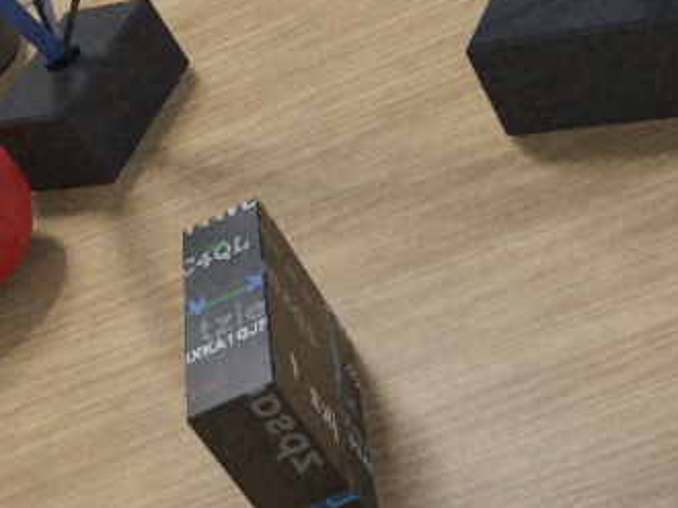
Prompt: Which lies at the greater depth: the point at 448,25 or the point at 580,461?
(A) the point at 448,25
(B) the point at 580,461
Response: (A) the point at 448,25

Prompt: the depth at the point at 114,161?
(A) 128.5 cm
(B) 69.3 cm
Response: (B) 69.3 cm

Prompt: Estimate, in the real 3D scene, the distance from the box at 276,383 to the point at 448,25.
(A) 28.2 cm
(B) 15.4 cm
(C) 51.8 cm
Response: (A) 28.2 cm

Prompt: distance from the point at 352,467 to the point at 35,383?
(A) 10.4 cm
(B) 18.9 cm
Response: (B) 18.9 cm

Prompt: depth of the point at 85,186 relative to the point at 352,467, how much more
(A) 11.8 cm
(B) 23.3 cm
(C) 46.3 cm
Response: (B) 23.3 cm

